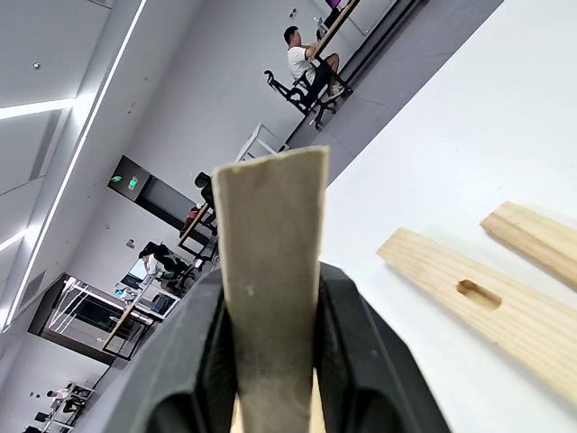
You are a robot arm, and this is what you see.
In this image, which is closer: the point at (568, 131) or the held leg located at (270, 262)?
held leg located at (270, 262)

how far away is the point at (568, 131) from the held leg located at (270, 262)
(in mm)
275

Camera-to-point at (530, 69) range (mm)?
267

How much distance lies between the point at (478, 290) and the point at (538, 265), point to point (mm)?
38

Looking at this photo, what's the depth of the point at (563, 43) (mm)?
247

